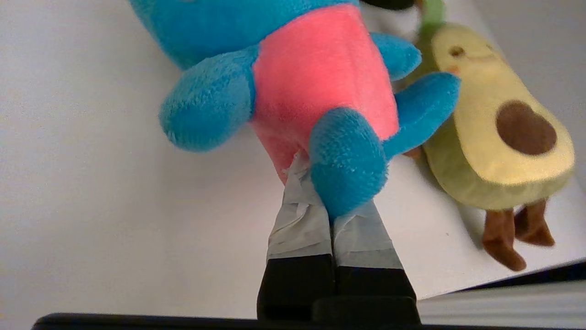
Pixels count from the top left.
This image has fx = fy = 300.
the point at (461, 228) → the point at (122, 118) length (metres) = 0.325
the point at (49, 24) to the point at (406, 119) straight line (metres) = 0.284
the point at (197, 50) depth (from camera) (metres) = 0.140
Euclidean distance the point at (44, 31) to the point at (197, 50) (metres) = 0.186
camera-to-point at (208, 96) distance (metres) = 0.116
